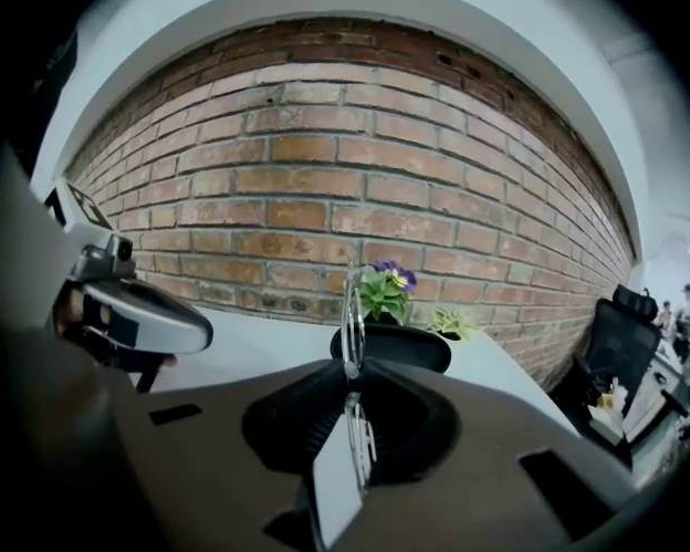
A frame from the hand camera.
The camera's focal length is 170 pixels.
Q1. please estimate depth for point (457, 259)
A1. Point (457, 259) has a depth from the camera of 0.298 metres.

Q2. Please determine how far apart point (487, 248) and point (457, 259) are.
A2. The straight-line distance between point (487, 248) and point (457, 259) is 0.082 metres.

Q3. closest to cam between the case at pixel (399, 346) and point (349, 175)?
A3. The case at pixel (399, 346) and point (349, 175) differ in depth, and the closer of them is the case at pixel (399, 346).

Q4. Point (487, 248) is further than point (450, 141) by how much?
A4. Along the depth axis, point (487, 248) lies beyond point (450, 141) by 0.060 metres.

